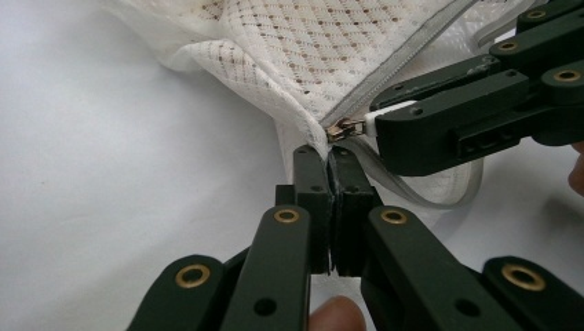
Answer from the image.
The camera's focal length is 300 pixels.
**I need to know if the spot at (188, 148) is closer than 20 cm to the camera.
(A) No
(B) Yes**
(B) Yes

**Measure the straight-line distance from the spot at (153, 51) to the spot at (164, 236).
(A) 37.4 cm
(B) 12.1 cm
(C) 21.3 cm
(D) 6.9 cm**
(B) 12.1 cm

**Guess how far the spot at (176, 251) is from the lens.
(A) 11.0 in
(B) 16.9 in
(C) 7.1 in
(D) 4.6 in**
(D) 4.6 in

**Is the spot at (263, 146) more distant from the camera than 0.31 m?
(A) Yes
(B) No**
(B) No

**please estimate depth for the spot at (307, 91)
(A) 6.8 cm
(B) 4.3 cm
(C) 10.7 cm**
(C) 10.7 cm

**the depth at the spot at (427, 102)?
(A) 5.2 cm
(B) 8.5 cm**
(B) 8.5 cm

